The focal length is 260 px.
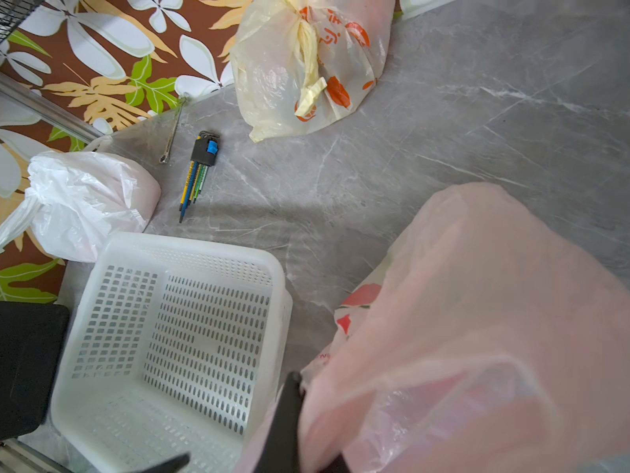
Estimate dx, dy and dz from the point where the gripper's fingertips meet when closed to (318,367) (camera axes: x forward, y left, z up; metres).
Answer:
(0.002, -0.007, 0.006)

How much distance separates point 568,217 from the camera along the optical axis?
0.285 m

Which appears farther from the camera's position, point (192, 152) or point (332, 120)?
point (192, 152)

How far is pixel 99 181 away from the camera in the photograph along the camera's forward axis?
1.457 ft

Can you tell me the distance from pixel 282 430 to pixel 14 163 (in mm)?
924

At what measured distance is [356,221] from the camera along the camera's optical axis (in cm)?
36.9

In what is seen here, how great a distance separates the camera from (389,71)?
0.411 meters

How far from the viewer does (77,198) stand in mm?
432

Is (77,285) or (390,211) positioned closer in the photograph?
(390,211)

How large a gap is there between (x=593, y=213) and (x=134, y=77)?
31.96 inches

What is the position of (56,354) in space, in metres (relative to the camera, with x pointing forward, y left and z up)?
(0.534, 0.561, -0.239)

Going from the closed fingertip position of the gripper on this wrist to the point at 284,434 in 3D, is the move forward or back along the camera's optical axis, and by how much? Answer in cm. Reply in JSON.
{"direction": "back", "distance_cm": 3.0}

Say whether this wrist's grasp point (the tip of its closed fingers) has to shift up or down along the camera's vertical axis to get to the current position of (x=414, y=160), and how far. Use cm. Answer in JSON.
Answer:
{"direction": "up", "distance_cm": 14.4}

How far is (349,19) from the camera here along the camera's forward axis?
34.7 centimetres

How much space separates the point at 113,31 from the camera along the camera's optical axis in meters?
0.477

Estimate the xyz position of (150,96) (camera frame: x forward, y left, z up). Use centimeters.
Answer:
(62.6, 40.9, 32.2)

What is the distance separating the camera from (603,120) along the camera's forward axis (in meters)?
0.296

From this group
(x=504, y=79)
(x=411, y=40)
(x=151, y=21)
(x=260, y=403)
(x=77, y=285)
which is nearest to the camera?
(x=260, y=403)

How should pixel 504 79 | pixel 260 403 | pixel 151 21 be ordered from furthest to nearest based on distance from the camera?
pixel 151 21 → pixel 504 79 → pixel 260 403

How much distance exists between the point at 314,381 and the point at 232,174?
0.457 meters

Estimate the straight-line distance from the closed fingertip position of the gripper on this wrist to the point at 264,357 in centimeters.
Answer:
17.9

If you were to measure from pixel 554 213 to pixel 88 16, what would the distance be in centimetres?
76.2

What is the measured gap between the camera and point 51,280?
650 mm

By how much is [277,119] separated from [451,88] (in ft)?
0.777

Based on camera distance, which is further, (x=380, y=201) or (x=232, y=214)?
(x=232, y=214)

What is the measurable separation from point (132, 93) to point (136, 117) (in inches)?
3.72

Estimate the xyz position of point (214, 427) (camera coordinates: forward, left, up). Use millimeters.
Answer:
(359, 141, -247)
